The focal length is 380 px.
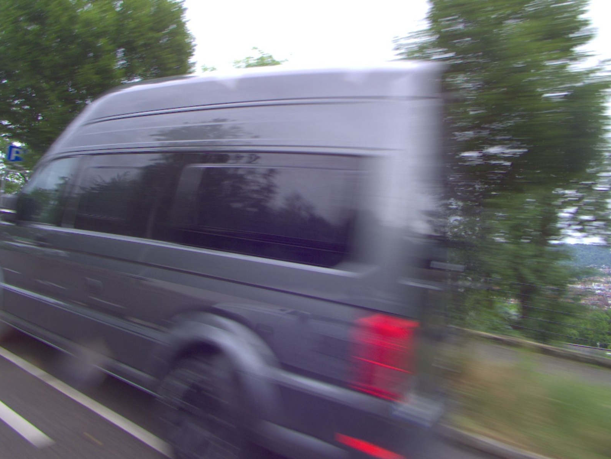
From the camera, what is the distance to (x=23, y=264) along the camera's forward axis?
384 cm

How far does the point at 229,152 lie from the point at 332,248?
44.2 inches

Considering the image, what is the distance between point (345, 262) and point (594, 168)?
11.3ft

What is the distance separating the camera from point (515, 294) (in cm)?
1055

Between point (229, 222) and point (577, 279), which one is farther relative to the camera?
point (577, 279)

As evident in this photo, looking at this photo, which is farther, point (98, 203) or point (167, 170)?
point (98, 203)

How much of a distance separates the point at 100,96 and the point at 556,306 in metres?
10.5

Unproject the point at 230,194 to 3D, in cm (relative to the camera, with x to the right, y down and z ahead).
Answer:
(-50, -23, 253)

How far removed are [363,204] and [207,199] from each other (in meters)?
1.10

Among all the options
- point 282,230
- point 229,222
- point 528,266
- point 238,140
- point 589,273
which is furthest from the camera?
point 528,266

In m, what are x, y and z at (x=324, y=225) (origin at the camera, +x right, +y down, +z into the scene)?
(0.11, -0.02, 2.15)

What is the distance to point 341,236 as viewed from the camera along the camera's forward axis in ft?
6.74

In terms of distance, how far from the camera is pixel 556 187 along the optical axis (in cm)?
425

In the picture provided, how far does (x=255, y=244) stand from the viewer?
2.44 meters

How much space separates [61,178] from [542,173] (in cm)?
495

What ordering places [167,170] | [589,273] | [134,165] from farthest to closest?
[589,273]
[134,165]
[167,170]

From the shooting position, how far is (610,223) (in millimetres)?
8800

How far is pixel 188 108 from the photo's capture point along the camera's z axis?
313 cm

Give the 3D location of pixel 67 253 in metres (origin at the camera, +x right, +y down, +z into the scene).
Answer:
(-2.24, 0.22, 3.52)

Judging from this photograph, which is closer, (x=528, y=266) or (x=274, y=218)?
(x=274, y=218)

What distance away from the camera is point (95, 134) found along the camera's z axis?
3.70 m

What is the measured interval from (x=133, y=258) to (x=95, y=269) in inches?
18.9

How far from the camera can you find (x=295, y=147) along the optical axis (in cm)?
247
